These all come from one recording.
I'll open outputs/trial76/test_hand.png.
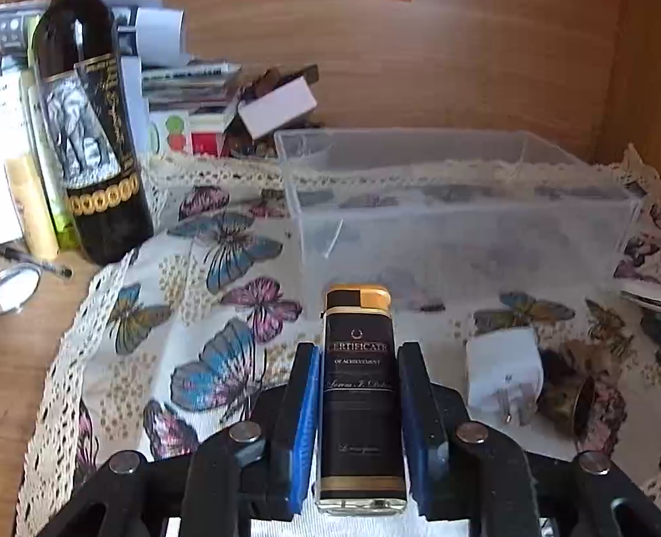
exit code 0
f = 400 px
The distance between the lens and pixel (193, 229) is 310 millimeters.
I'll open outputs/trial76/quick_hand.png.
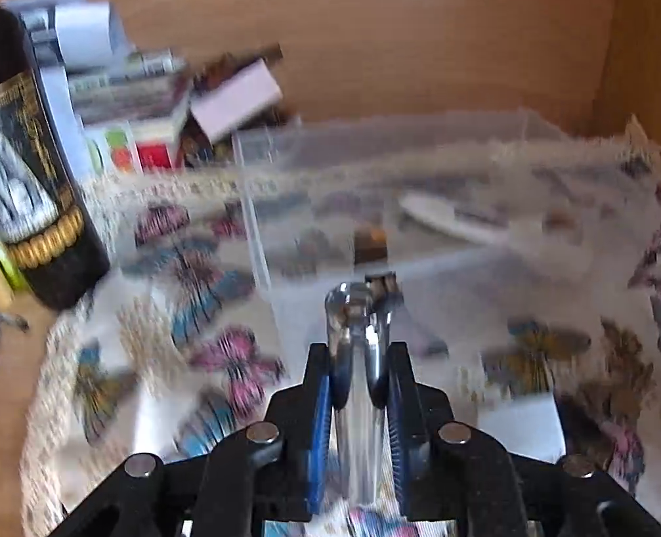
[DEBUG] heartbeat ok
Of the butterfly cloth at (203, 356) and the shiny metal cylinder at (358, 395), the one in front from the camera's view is the shiny metal cylinder.
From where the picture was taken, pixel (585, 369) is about 196 millimeters away.
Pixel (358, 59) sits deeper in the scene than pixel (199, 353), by 148 millimeters.
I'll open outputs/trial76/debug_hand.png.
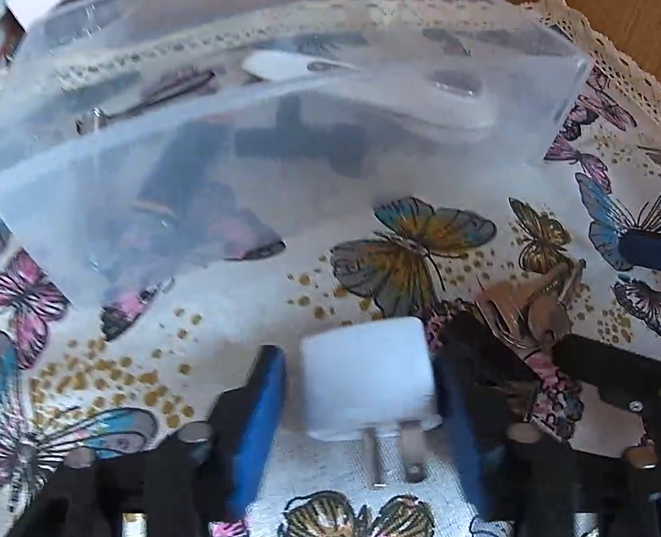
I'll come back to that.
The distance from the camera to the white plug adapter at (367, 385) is 102 millimeters.
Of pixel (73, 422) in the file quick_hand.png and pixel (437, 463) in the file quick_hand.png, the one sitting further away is pixel (73, 422) in the file quick_hand.png.
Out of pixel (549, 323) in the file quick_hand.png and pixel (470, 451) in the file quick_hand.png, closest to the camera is pixel (470, 451) in the file quick_hand.png.
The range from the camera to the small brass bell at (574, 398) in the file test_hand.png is 158 millimeters.
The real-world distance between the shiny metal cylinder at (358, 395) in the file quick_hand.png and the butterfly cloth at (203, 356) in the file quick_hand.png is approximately 135 millimeters.
